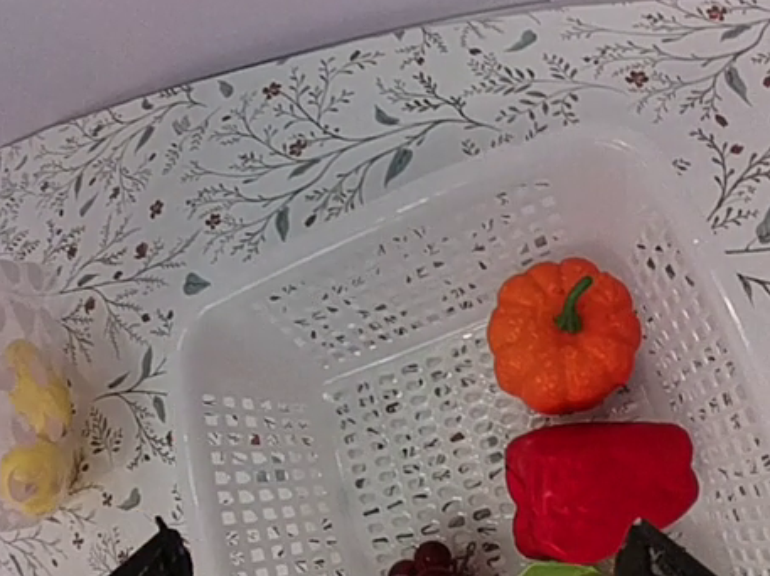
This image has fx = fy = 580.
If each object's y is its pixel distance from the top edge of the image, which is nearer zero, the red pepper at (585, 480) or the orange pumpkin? the orange pumpkin
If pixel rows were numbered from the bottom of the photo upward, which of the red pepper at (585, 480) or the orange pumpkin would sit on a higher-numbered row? the orange pumpkin
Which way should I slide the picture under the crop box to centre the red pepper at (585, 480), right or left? left
